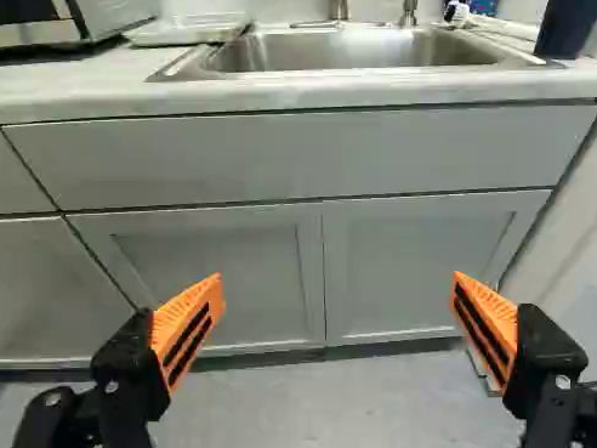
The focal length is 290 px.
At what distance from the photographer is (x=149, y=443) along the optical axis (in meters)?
0.10

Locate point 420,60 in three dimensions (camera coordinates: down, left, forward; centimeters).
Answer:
(-44.7, -33.2, 74.0)

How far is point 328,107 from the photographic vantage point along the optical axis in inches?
16.45

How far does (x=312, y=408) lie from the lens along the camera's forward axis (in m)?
0.86

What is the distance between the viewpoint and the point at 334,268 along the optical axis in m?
0.64

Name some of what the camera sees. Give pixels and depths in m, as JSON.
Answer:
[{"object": "white tray", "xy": [182, 34], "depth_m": 0.617}, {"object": "cabinets", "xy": [212, 257], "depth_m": 0.620}]

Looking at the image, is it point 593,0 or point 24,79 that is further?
point 24,79

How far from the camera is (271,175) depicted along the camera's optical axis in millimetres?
487

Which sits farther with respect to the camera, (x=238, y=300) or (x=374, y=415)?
(x=374, y=415)

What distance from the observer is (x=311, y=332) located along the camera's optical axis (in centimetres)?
82.6

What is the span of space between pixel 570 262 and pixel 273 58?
830mm

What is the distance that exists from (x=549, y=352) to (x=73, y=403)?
17.7 cm

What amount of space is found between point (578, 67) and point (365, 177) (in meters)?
0.37

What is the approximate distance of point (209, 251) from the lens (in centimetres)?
60.4

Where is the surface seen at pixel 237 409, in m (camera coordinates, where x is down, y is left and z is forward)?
(0.542, 0.174, 0.886)

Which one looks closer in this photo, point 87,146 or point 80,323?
point 87,146

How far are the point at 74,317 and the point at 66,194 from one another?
39.2 cm

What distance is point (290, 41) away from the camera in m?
0.75
